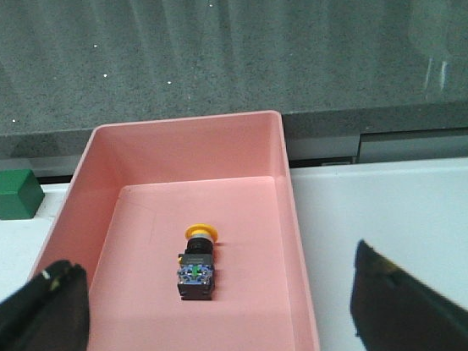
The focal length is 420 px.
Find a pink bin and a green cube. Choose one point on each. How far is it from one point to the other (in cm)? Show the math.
Pink bin: at (151, 178), depth ≈ 58.7 cm
Green cube: at (13, 194), depth ≈ 54.5 cm
Gap across the image ≈ 17.4 cm
Depth gap = 58.7 − 54.5 = 4.2 cm
Distance = √(gap across the image² + depth gap²) = √(17.4² + 4.2²) = 17.9 cm
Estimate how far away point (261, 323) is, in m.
0.411
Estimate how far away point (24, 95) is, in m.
0.653
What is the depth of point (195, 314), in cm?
42.7
